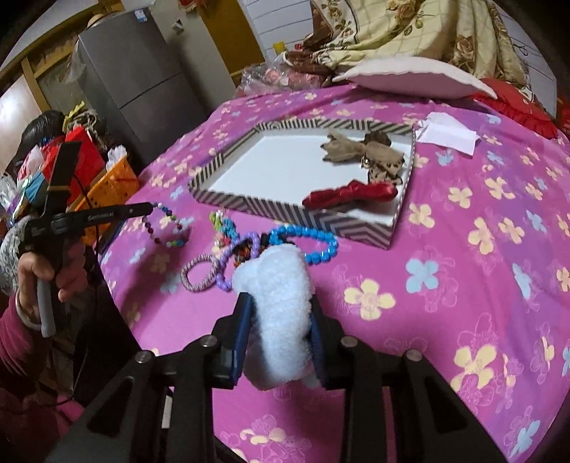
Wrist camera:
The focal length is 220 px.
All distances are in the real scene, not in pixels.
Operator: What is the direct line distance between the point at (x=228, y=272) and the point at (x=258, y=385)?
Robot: 166 millimeters.
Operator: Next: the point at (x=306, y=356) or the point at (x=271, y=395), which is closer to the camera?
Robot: The point at (x=306, y=356).
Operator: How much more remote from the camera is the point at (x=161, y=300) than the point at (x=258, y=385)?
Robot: 162 millimeters.
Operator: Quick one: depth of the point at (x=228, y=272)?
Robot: 251 millimeters.
